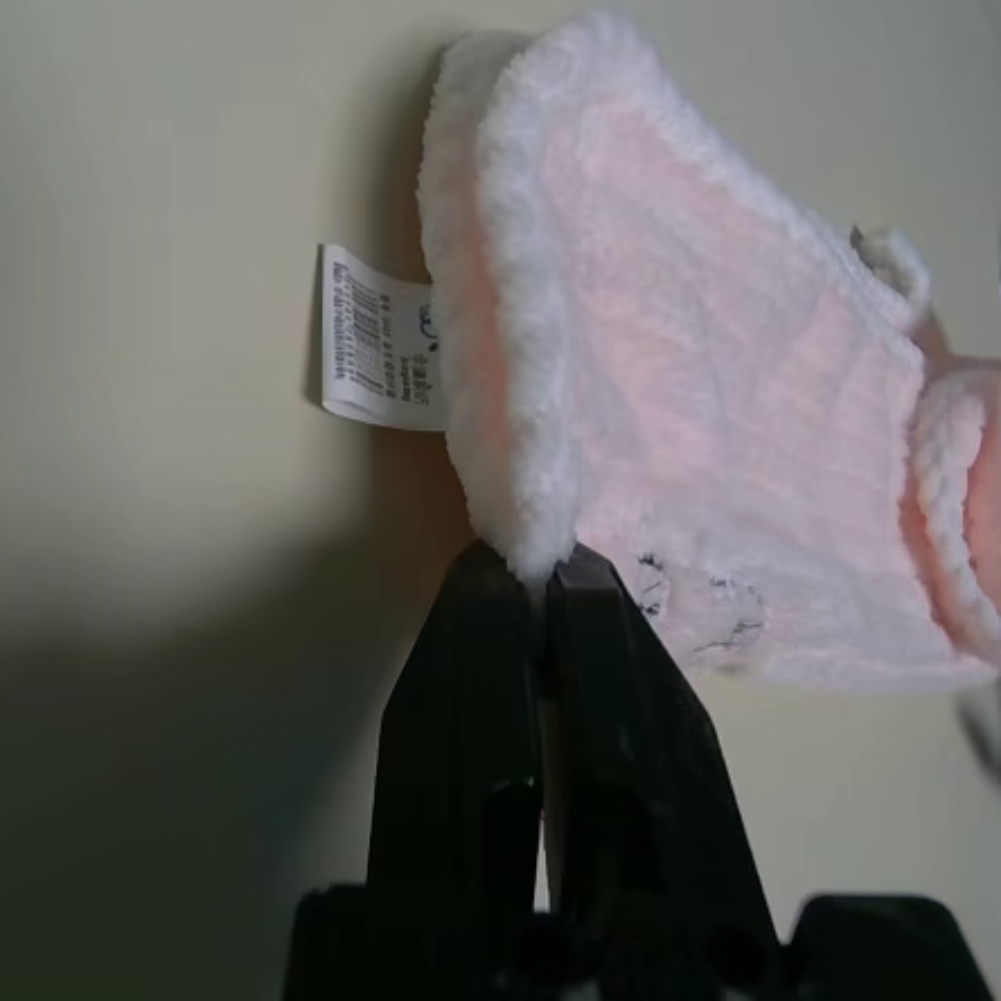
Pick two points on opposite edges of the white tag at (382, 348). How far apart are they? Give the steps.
Actual size: about 2.4 cm
Opposite edges: (382, 273), (384, 424)
Size in pixels = sqrt((384 - 382)^2 + (424 - 273)^2) = 151 px
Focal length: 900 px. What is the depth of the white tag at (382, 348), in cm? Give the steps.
Distance = focal length * actual size / size in pixels = 900 * 2.4 / 151 = 14.3 cm
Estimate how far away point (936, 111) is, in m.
0.416
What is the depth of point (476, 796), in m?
0.073
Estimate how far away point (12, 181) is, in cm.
9.8
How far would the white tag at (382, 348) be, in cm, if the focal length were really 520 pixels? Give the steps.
Distance = focal length * actual size / size in pixels = 520 * 2.4 / 151 = 8.3 cm
